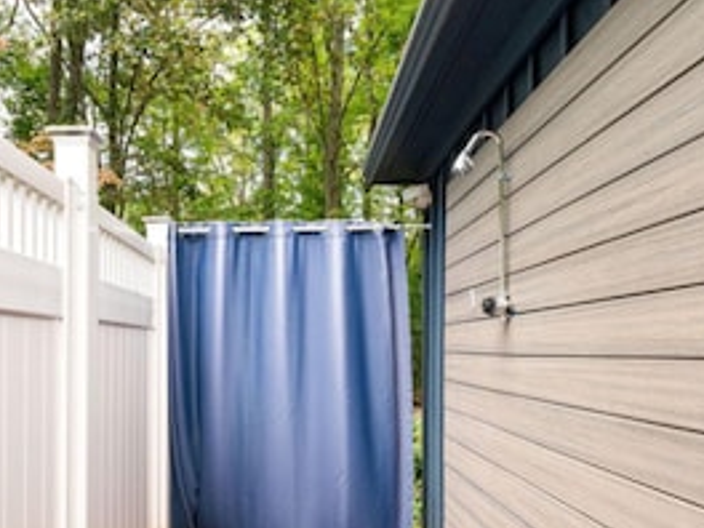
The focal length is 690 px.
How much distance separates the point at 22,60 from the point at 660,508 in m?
4.87

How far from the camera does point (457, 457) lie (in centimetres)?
285

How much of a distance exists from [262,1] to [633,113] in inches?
127

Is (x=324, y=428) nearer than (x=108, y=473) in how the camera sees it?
No

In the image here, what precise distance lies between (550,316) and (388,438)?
1819 millimetres

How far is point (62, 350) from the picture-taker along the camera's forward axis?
6.34 feet

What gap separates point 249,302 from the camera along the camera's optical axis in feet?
11.7

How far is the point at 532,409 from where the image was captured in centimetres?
198

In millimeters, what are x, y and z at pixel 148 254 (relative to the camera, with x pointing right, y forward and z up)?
(-983, 3232, 34)

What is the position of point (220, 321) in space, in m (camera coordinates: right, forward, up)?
(-0.70, 3.52, -0.31)

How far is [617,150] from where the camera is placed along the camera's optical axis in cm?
152

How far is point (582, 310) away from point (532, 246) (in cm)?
40

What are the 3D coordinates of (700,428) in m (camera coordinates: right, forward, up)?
(0.56, 1.19, -0.27)

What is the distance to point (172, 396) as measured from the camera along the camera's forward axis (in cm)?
345

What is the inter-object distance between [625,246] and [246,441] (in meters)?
2.41

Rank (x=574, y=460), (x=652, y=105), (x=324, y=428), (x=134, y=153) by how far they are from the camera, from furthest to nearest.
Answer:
1. (x=134, y=153)
2. (x=324, y=428)
3. (x=574, y=460)
4. (x=652, y=105)

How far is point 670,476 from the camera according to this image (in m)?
1.26

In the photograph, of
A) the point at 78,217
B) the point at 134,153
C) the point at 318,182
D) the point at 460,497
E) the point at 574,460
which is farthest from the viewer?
the point at 318,182

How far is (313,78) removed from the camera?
5971 millimetres

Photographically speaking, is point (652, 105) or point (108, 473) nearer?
point (652, 105)

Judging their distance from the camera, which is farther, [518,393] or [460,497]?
[460,497]

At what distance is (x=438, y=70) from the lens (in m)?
2.25

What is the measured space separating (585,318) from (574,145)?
0.42m
